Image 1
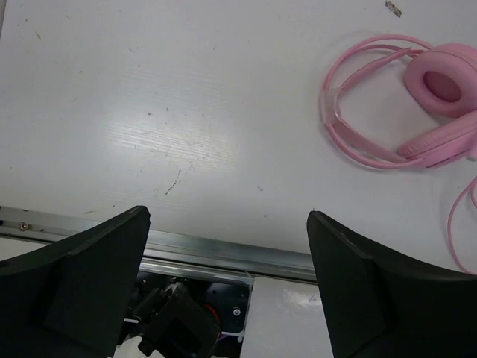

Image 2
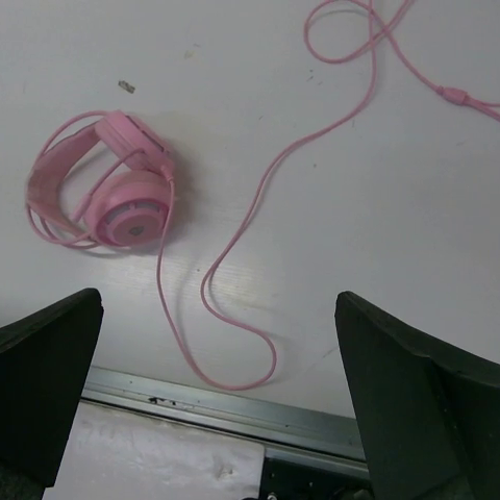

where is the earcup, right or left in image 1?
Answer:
Right
